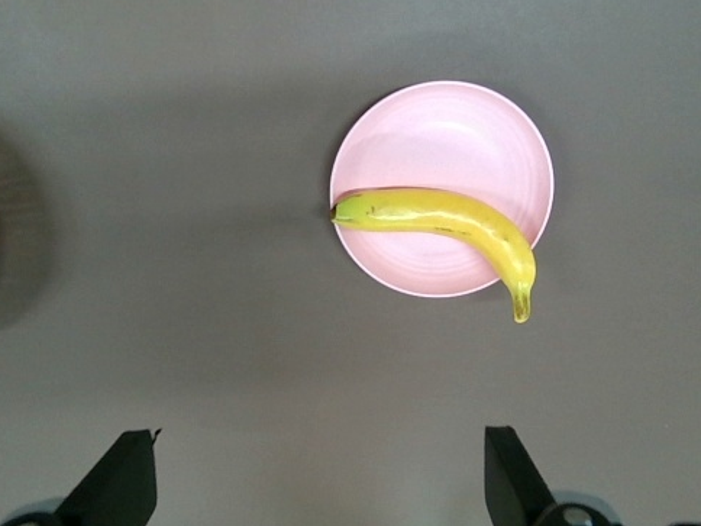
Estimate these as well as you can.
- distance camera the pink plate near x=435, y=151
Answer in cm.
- 49.8 centimetres
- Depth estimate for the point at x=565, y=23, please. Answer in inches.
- 18.2 inches
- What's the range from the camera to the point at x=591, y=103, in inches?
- 19.1 inches
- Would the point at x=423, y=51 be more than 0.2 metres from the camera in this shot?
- yes
